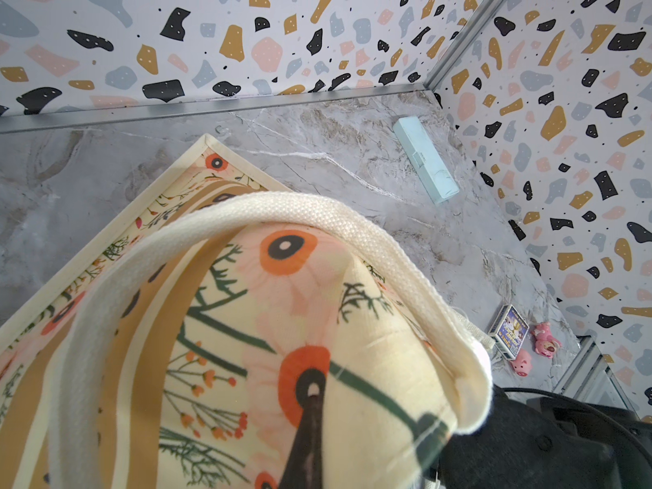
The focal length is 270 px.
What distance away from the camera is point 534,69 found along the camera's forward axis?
2.035ft

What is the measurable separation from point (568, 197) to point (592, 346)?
1.149 ft

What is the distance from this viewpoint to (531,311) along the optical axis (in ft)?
1.979

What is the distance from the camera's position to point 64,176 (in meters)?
0.349

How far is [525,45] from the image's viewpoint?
619 mm

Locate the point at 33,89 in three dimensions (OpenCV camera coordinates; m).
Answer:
(-0.364, -0.180, 0.353)

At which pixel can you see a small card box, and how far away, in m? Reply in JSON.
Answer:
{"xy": [508, 329], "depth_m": 0.539}

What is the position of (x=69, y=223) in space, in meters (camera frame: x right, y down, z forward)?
(-0.307, -0.023, 0.333)

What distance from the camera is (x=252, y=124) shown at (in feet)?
1.586

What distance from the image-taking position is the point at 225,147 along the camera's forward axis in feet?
1.397

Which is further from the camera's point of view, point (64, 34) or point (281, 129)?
point (281, 129)

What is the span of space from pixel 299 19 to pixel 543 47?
0.535 m

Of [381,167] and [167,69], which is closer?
[167,69]

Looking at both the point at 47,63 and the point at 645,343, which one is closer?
the point at 47,63

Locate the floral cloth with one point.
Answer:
(324,296)

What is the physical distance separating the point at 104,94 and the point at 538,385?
2.905 feet

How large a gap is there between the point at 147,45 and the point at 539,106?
0.769 metres

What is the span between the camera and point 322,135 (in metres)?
0.538

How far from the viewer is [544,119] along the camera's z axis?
2.068ft
